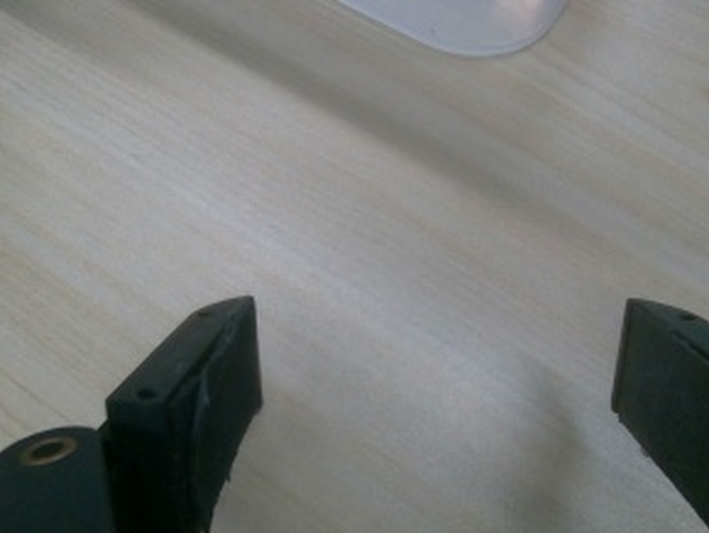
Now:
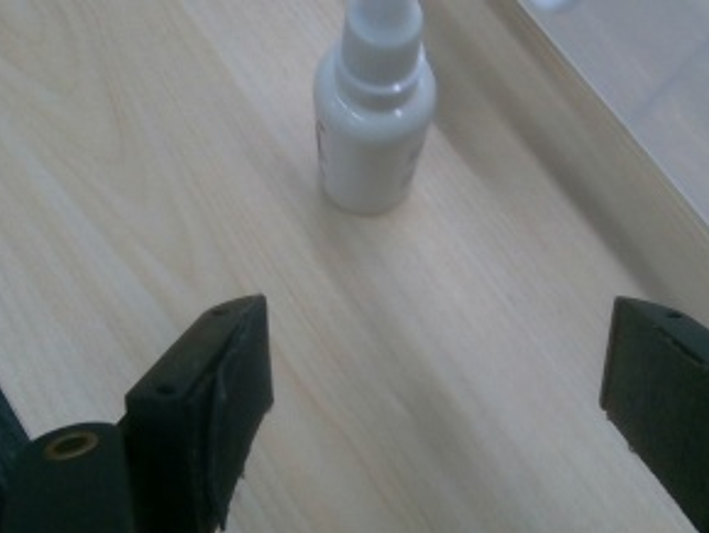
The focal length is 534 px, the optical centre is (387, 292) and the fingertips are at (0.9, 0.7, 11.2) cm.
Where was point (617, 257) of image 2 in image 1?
[289, 89]
